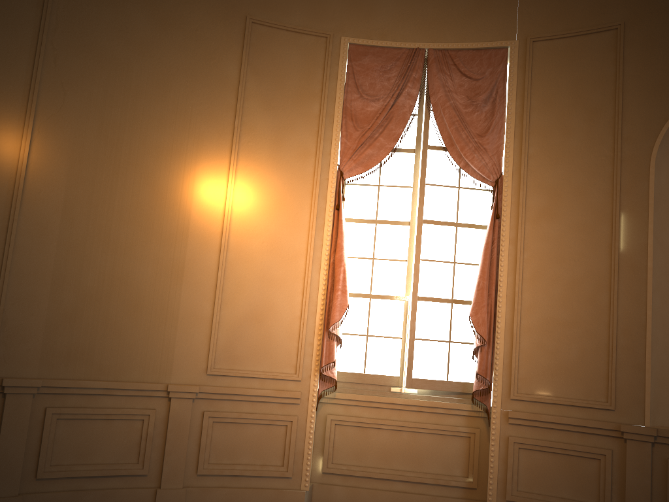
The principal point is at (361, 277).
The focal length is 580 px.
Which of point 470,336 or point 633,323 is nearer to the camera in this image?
point 633,323

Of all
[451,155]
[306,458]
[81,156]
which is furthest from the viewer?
[451,155]

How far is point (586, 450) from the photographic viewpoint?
395cm

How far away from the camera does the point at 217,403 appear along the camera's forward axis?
425 cm

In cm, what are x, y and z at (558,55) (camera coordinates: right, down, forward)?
(152, -171, 447)

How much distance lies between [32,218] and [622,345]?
13.2 feet

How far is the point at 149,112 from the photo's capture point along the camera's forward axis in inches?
166

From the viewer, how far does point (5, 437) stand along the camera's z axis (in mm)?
3558

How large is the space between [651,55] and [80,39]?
4007mm

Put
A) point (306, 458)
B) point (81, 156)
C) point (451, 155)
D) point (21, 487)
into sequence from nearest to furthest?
point (21, 487)
point (81, 156)
point (306, 458)
point (451, 155)

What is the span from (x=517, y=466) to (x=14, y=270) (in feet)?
11.9

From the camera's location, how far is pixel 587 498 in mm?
3930

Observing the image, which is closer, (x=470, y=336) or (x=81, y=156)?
(x=81, y=156)

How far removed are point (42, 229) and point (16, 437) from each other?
4.33 feet

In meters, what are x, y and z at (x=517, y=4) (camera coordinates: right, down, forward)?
(1.26, -2.19, 4.65)

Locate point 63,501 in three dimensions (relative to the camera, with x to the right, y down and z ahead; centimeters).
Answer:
(-193, 144, 375)

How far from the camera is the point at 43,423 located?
373 centimetres

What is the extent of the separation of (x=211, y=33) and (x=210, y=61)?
0.22 metres

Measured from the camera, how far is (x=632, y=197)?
4.07m

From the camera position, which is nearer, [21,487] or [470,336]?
[21,487]

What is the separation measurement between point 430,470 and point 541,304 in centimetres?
154

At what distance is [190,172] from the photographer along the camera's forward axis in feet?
14.2

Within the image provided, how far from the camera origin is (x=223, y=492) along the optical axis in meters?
4.17
